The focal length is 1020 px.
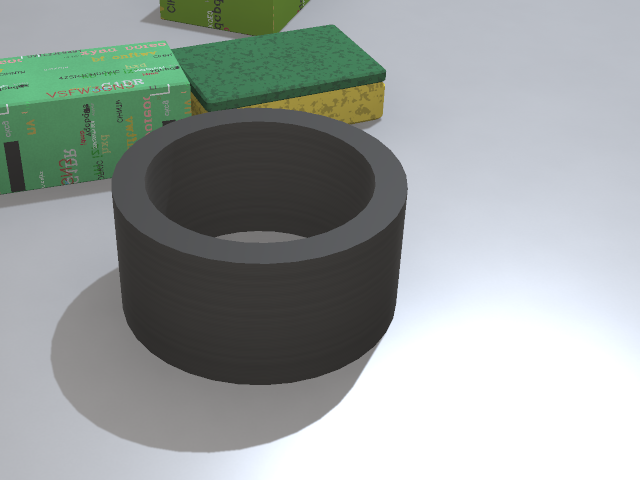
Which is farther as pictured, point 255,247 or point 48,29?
point 48,29

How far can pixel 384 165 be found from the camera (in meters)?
0.347

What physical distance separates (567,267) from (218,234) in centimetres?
13.3

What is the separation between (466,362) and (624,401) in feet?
0.168

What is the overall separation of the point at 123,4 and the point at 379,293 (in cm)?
31.5

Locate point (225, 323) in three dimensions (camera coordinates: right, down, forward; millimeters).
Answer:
(-29, 25, 312)

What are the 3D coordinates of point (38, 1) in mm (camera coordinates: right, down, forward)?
(-158, -134, 574)

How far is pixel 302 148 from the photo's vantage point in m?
0.373

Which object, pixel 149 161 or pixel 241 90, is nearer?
pixel 149 161

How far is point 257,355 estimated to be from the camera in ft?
1.046

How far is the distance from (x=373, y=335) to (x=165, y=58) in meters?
0.162

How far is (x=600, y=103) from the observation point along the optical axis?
19.55 inches

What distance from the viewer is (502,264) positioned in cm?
38.4

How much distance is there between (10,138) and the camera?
0.398 meters

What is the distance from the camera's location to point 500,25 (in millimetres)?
570

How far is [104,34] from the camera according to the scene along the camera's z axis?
54.1 cm

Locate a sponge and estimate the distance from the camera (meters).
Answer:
(286, 74), 0.452 meters

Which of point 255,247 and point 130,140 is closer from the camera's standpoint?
point 255,247
